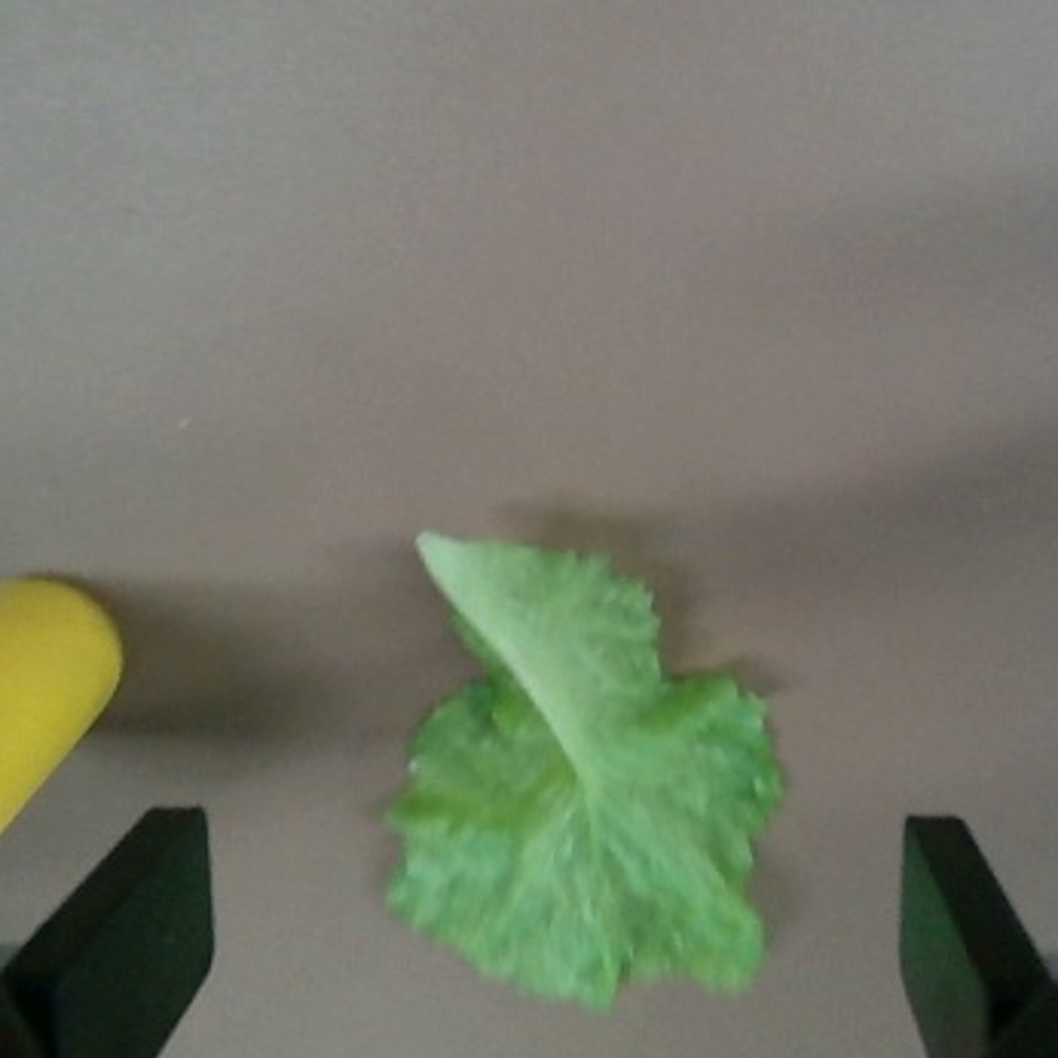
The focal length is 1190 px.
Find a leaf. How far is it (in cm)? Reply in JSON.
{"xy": [585, 805], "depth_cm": 33.4}
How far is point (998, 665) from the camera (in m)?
0.354
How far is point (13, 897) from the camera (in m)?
0.355
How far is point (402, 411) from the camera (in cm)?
32.6
